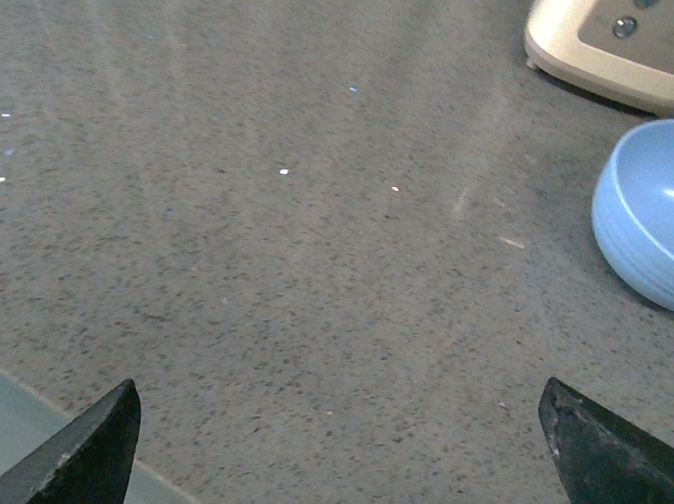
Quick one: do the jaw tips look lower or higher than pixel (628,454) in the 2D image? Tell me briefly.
The jaw tips are higher in the 2D image.
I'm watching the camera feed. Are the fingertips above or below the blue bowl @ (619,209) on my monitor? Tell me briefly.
The fingertips appear below the blue bowl @ (619,209) in the 2D image.
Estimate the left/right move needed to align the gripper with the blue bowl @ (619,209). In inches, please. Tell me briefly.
From here, 6.7 inches to the right.
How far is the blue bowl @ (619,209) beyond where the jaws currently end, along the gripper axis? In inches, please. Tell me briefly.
Approx. 6.7 inches.
